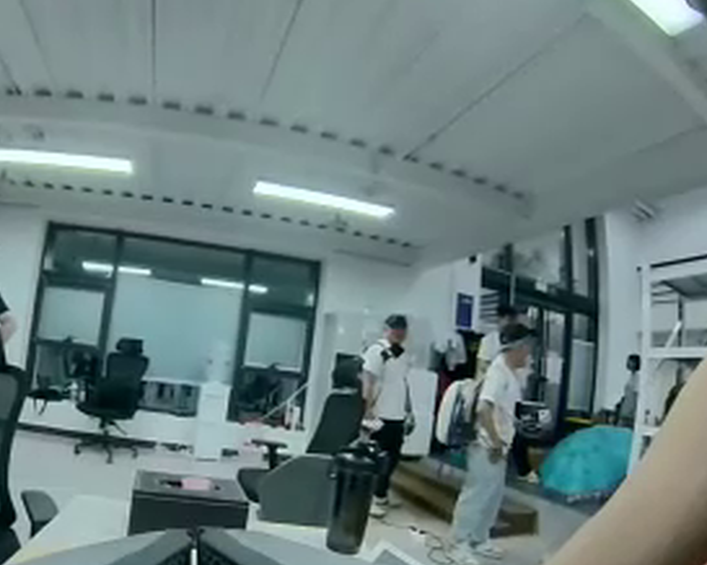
greater camera distance (the spot at pixel <244, 66>, the spot at pixel <159, 195>) ... spot at pixel <159, 195>
greater camera distance (the spot at pixel <60, 47>, the spot at pixel <273, 514>) ... spot at pixel <60, 47>
greater camera distance (the spot at pixel <37, 485>, the spot at pixel <177, 320>) ... spot at pixel <177, 320>
the spot at pixel <177, 320> distance from the spot at pixel <159, 195> (feet) ... 4.9
the spot at pixel <322, 208> depth (from camera) (feet) ... 14.7
